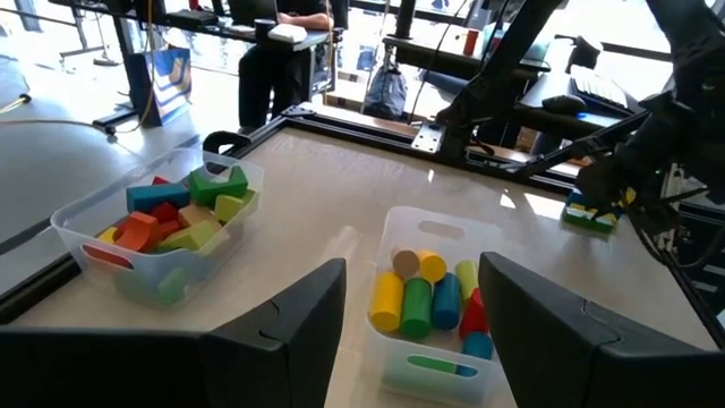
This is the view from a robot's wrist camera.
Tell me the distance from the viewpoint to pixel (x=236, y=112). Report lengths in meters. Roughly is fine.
~3.09 meters
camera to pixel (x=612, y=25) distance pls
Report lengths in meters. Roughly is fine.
~3.01 meters
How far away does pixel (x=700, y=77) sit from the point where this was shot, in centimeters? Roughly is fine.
~41 centimeters
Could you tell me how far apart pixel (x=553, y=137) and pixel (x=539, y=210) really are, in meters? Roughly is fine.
~0.43 meters
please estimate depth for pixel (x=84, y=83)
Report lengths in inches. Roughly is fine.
~126 inches
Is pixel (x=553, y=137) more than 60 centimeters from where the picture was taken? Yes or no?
yes
